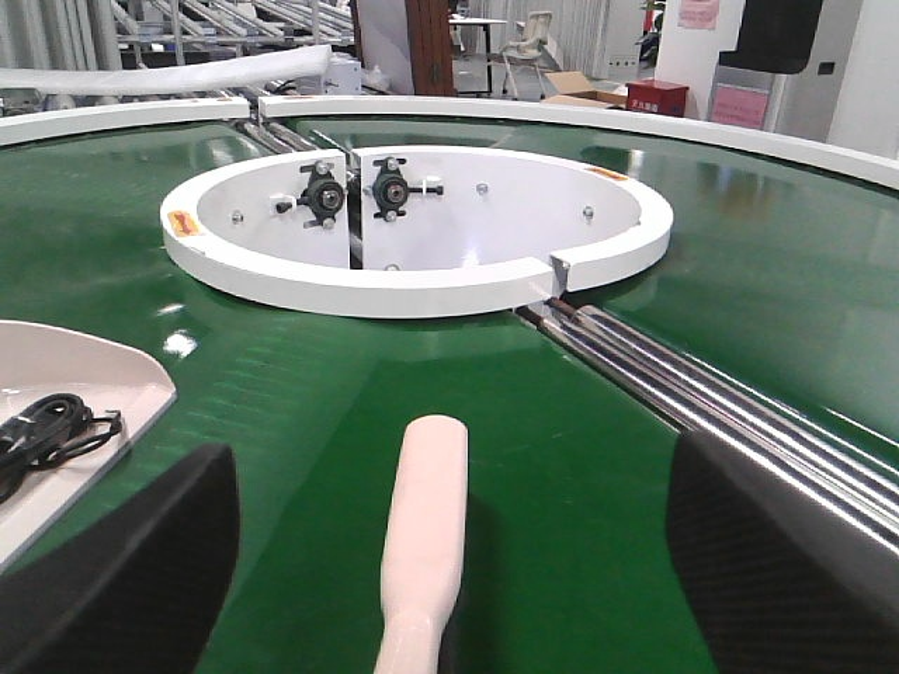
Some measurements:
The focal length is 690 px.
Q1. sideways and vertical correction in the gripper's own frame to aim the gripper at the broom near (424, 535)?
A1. 0.4 inches to the left, then 5.7 inches down

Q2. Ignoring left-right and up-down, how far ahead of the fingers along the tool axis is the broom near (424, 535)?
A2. 6.5 inches

